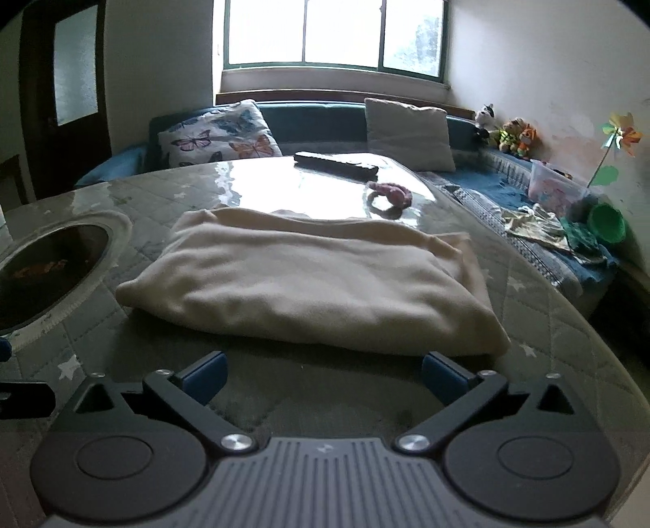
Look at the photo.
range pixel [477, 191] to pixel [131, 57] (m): 2.320
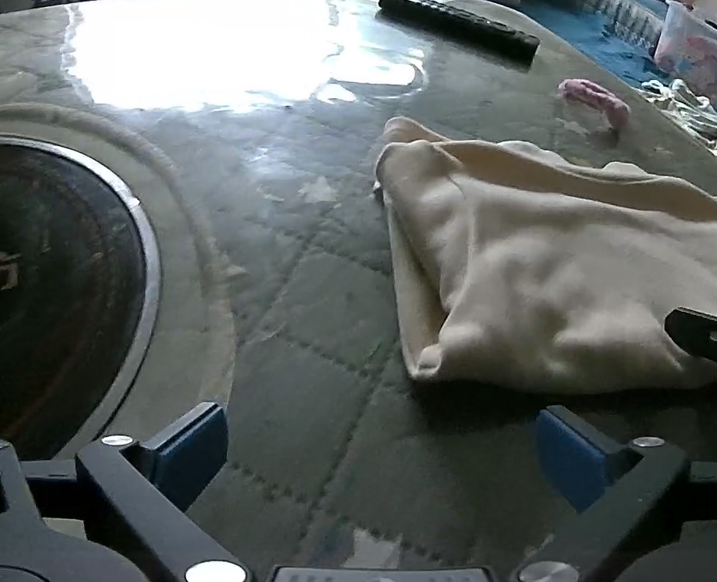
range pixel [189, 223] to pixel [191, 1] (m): 0.322
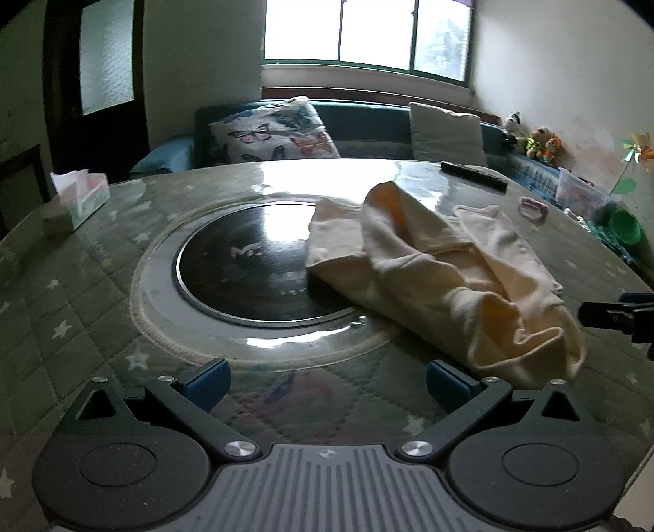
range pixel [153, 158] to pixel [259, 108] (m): 0.687
